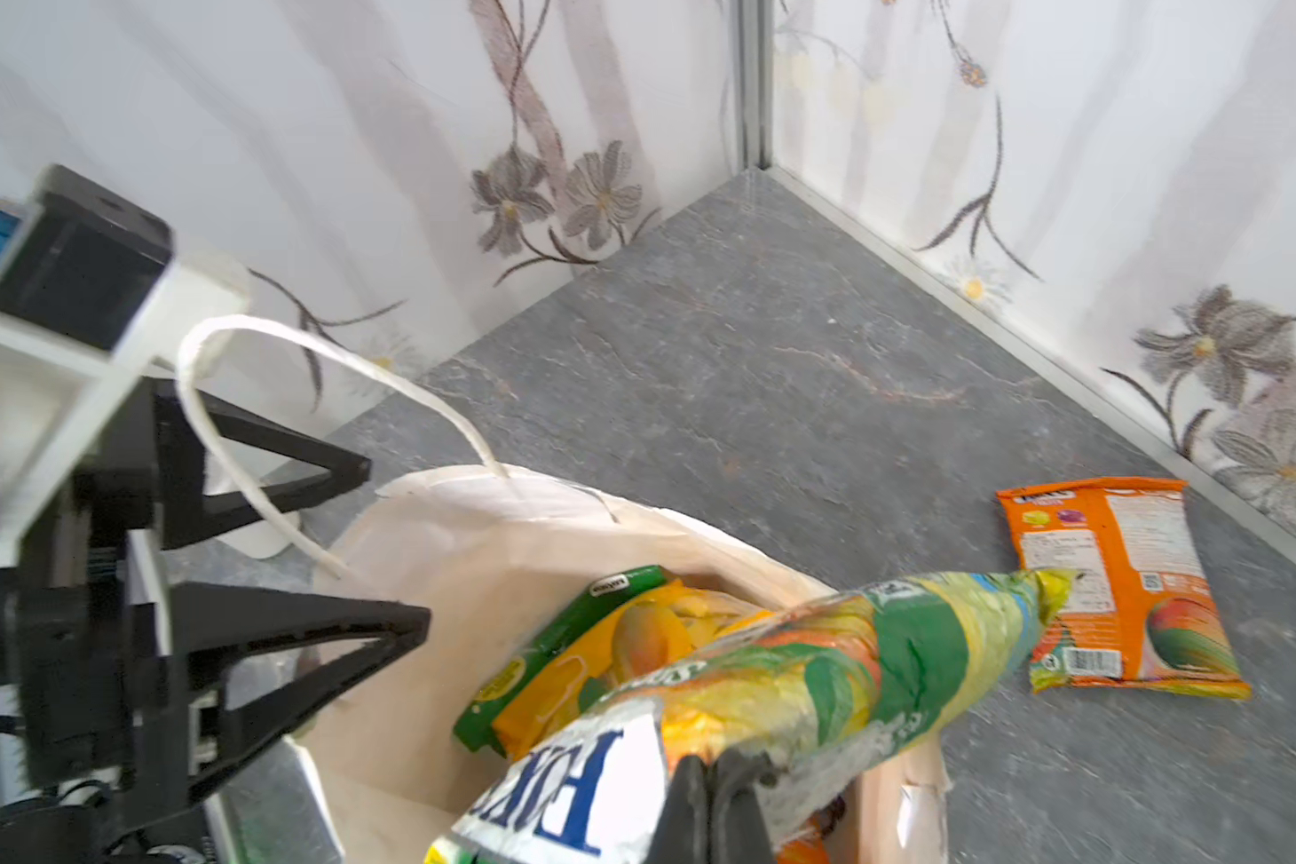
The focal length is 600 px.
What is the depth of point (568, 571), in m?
0.33
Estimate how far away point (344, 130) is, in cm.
47.3
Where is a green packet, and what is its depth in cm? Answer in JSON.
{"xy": [605, 593], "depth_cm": 33.8}
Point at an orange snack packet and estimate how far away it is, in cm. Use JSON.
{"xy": [1138, 630], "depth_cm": 40.6}
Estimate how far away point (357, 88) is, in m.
0.46
